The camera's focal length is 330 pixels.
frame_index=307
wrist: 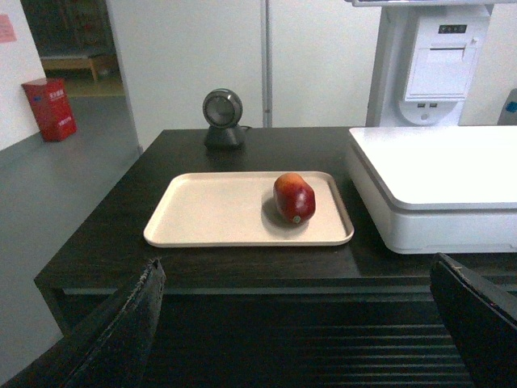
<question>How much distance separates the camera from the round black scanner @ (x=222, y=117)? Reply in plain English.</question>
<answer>744 millimeters or so.</answer>
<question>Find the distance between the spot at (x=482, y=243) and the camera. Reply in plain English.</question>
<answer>The spot at (x=482, y=243) sits about 391 millimeters away.</answer>
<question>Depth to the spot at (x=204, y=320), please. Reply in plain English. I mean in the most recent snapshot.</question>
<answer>About 423 millimeters.</answer>
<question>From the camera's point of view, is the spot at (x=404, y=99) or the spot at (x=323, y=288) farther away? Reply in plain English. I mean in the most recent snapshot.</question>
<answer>I think the spot at (x=404, y=99).</answer>
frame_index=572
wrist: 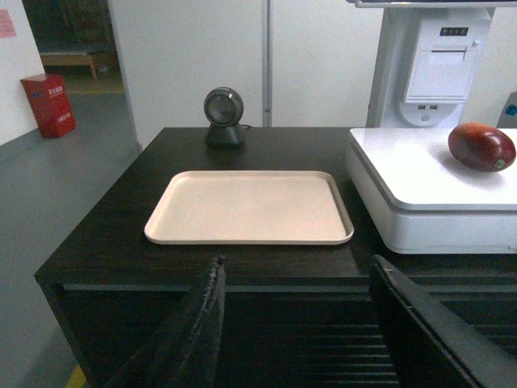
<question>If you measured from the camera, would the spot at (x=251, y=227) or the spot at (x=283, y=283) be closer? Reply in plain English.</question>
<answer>The spot at (x=283, y=283) sits closer.</answer>
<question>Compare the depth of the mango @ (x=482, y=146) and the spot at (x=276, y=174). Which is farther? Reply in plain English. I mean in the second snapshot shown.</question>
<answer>the spot at (x=276, y=174)</answer>
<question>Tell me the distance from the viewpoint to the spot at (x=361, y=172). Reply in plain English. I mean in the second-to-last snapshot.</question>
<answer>Somewhere near 518 millimeters.</answer>
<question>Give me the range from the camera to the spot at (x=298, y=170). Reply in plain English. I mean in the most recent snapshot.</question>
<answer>Roughly 658 millimeters from the viewpoint.</answer>
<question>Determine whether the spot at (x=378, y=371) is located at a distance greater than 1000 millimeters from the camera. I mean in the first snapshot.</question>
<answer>nope</answer>
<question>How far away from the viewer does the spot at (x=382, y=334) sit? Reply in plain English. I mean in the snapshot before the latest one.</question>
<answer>433 millimeters.</answer>
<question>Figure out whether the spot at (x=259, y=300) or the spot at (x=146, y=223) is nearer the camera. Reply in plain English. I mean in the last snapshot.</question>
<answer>The spot at (x=259, y=300).</answer>
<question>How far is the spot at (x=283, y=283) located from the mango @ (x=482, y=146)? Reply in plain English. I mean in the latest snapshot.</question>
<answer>About 310 millimeters.</answer>
